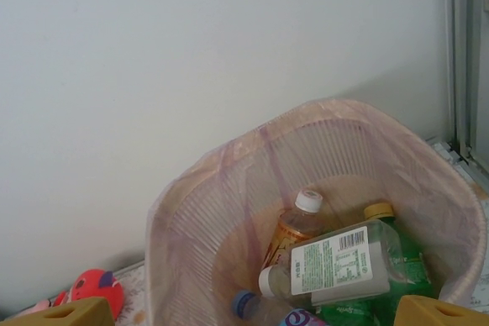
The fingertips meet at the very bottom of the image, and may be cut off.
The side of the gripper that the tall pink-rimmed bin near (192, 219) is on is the left.
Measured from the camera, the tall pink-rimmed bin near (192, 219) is 14 in away.
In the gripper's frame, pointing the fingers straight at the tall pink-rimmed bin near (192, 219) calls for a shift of 2 in to the left and 4 in down.
